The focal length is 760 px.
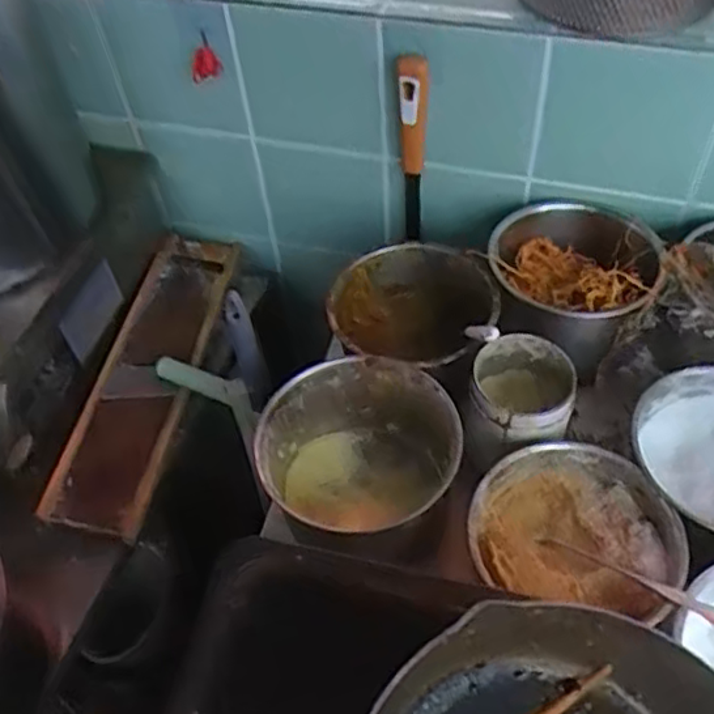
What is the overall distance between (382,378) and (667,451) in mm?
231

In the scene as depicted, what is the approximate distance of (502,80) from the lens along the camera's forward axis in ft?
2.025

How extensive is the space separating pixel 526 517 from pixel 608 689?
190 mm

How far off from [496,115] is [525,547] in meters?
0.351

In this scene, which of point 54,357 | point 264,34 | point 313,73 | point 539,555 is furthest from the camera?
point 313,73

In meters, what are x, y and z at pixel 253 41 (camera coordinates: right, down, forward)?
(-0.094, -0.285, 0.684)

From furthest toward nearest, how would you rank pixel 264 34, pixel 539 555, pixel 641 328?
pixel 264 34 → pixel 641 328 → pixel 539 555

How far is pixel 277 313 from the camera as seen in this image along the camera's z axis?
0.962 m

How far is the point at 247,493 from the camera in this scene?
831 millimetres

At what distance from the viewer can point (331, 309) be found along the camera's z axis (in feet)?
2.203

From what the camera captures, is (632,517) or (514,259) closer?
(632,517)

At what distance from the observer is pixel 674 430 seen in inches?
23.57

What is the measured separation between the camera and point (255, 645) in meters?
0.452

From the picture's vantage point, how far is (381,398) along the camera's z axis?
64.6 cm

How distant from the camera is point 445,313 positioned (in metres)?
0.668

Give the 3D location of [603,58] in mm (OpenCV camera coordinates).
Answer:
(191, -231, 586)

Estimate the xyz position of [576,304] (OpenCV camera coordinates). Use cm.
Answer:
(18.6, -4.5, 64.1)

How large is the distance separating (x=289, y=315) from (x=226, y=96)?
0.341 m

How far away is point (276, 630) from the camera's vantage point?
45.6 cm

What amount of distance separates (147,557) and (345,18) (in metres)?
0.631

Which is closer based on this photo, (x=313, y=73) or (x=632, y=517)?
(x=632, y=517)

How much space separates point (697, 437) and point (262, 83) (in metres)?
0.559

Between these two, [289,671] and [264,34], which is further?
[264,34]
